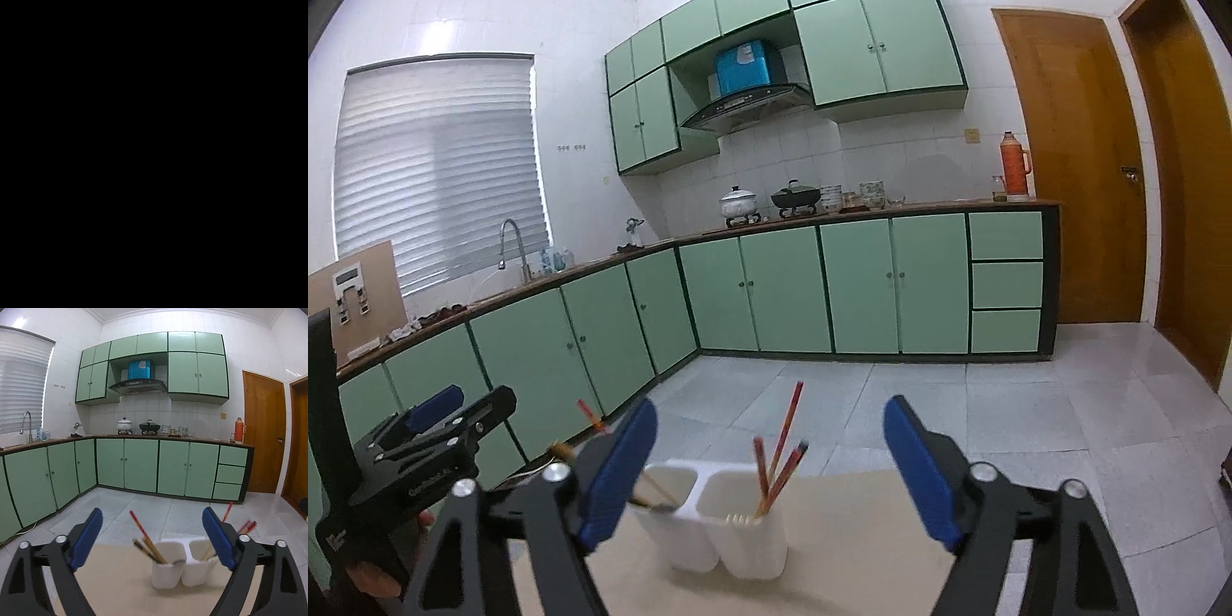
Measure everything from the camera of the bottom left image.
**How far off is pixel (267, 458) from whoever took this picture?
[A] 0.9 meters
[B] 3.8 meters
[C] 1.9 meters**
C

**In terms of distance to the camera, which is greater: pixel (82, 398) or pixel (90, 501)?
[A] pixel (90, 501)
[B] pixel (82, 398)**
B

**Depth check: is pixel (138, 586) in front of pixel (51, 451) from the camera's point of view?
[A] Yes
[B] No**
A

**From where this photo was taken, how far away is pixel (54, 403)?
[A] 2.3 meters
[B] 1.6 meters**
B

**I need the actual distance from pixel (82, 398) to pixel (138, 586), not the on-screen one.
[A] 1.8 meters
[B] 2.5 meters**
B

